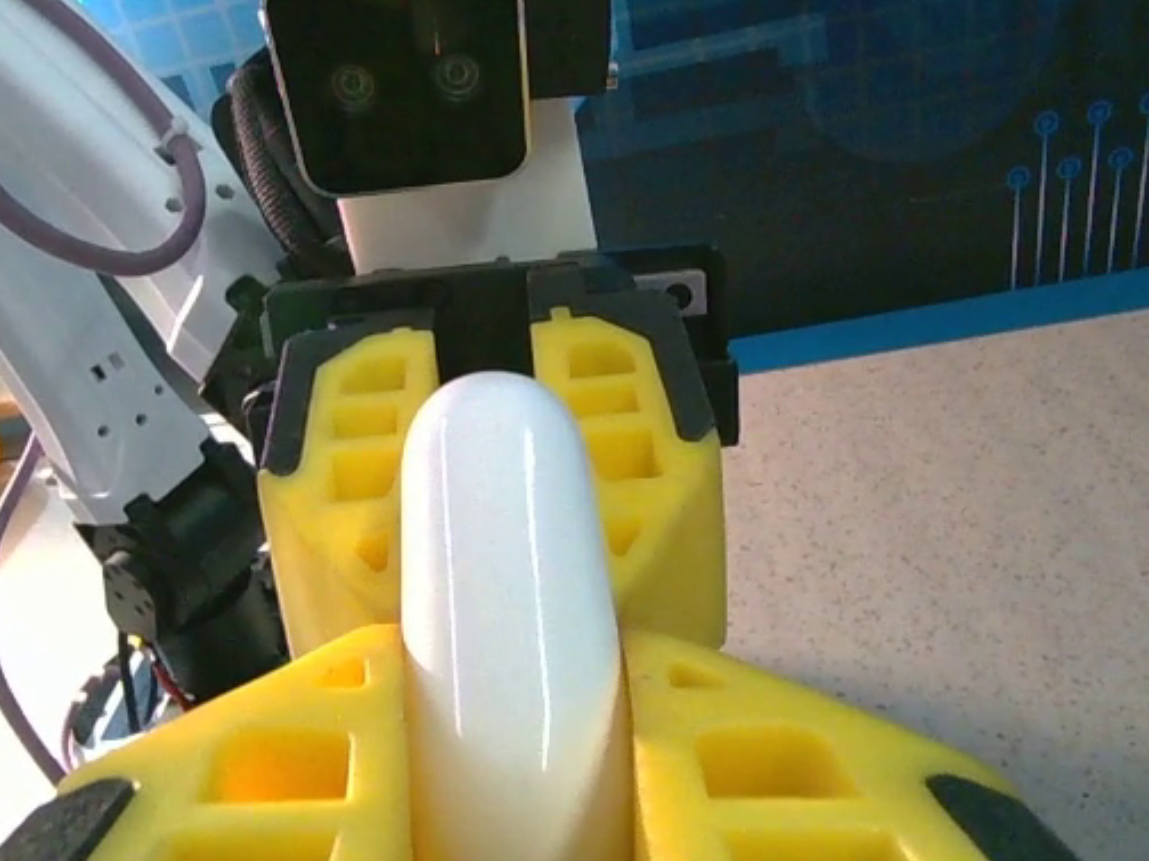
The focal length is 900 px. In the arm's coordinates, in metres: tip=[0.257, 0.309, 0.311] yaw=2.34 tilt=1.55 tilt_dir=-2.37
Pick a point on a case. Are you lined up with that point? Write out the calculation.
Case: pixel (511, 593)
Where the gripper would land if it went straight down: (524, 682)
Offset right in the picture ≈ 0.001 m
Offset up in the picture ≈ -0.004 m
Picture right, in the arm's axes = (cos(yaw), sin(yaw)) = (cos(2.34), sin(2.34)) = (-0.696, 0.718)
Picture up, in the arm's axes = (-sin(yaw), cos(yaw)) = (-0.718, -0.696)
Move = offset right * picture right + offset up * picture up = 0.001 * (-0.696, 0.718) + (-0.004) * (-0.718, -0.696) = (0.002, 0.004) m
New position = tip + move = (0.257, 0.309) + (0.002, 0.004) = (0.259, 0.313) m
Distance to move = sqrt(0.002^2 + 0.004^2) = 0.004 m
Lined up (within 0.02 m)? 0.004 < 0.02, so yes
